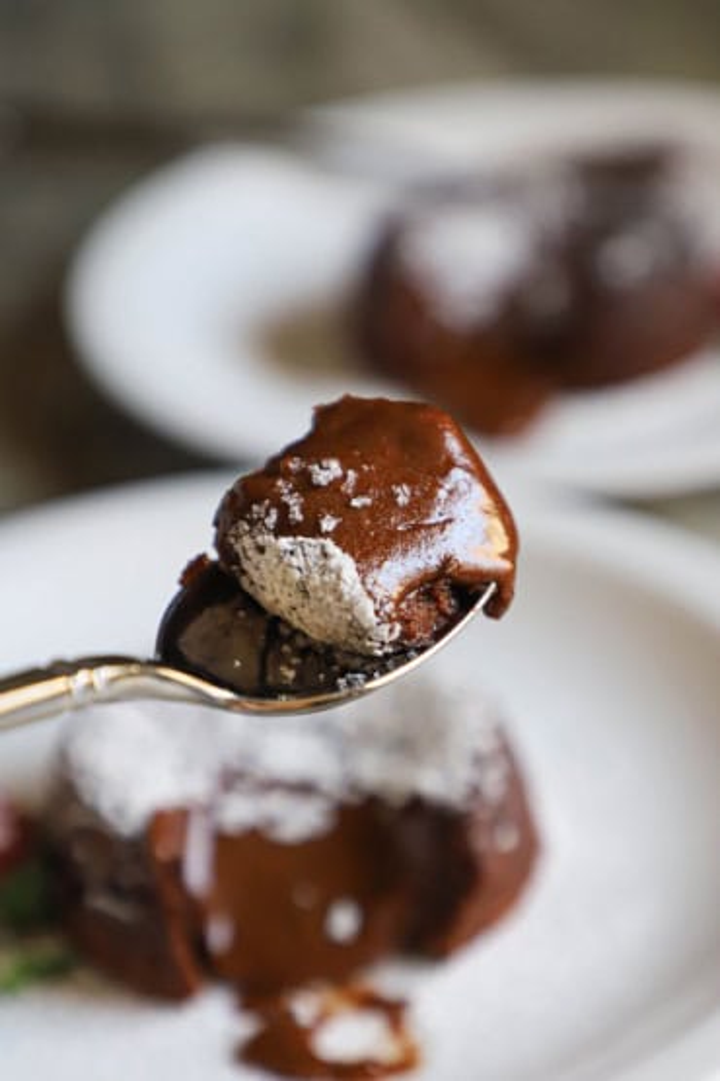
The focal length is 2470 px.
Longest side of the chocolate lava cake near 285,840 — how long (cm)? A rough figure will do. Use a full sentence.
Taking its longest dimension, the chocolate lava cake near 285,840 measures about 8 cm.
Tell me the distance from the viewpoint to the chocolate lava cake near 285,840. Answer in cm. A rough figure will do. Use a full sentence.
The chocolate lava cake near 285,840 sits 40 cm from the camera.
